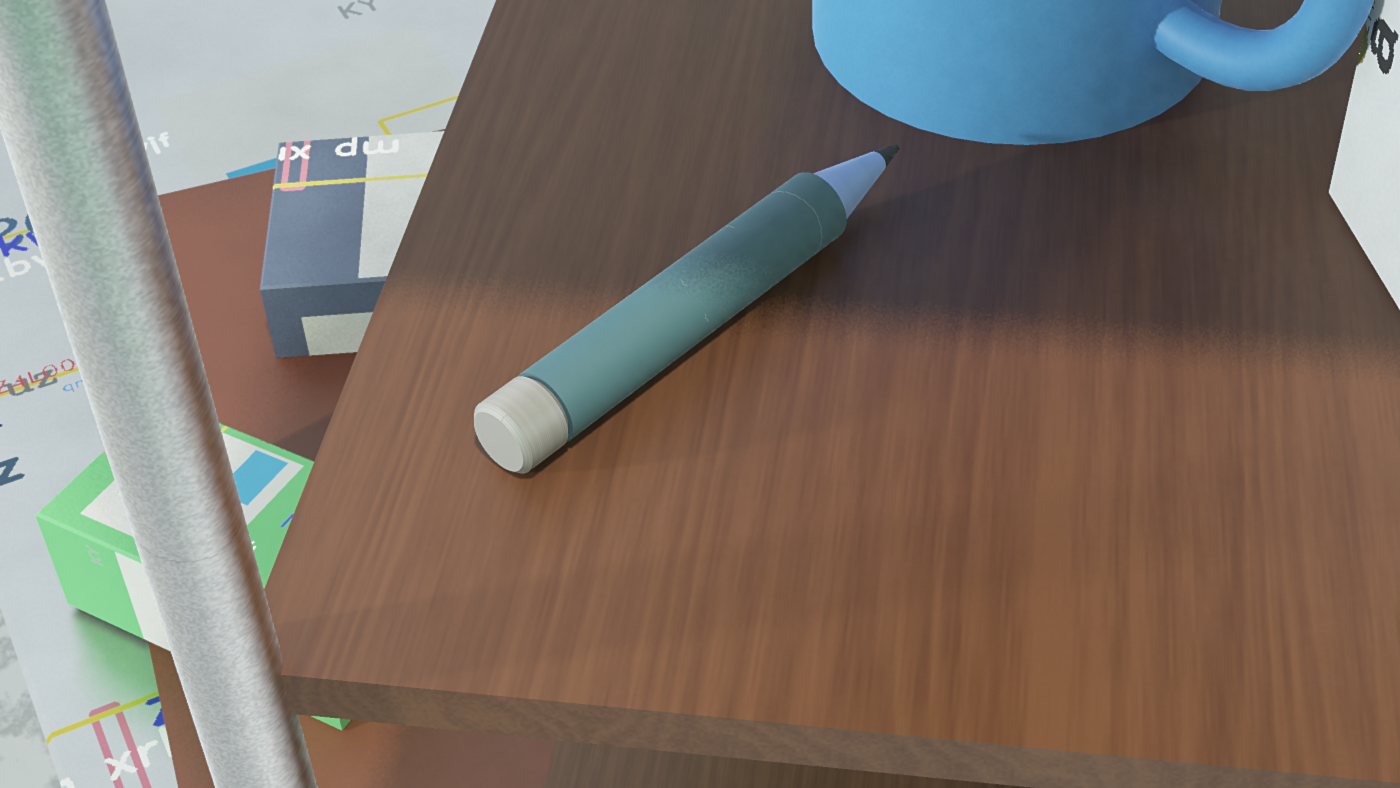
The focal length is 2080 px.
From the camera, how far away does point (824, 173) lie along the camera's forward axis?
342 millimetres

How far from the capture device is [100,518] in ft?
1.785

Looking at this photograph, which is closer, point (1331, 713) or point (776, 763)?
point (1331, 713)

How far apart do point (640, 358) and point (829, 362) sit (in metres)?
0.031

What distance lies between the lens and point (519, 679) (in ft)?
0.921

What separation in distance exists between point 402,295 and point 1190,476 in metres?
0.129

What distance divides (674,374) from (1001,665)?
0.243ft

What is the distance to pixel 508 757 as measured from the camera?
1.736ft

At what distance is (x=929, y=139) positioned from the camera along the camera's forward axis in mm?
365

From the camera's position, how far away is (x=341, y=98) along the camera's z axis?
74.4 cm

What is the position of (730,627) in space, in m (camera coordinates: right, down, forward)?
(0.004, 0.032, 0.286)

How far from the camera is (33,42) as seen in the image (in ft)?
0.675

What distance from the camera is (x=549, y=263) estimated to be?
1.130 feet

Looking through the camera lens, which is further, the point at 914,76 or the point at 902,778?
the point at 902,778

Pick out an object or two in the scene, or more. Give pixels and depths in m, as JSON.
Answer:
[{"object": "marker", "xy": [670, 314], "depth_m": 0.317}]

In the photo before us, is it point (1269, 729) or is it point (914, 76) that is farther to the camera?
point (914, 76)

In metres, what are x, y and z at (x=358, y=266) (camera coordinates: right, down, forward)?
(-0.103, -0.038, 0.628)

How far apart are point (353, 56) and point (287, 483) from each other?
0.850 ft
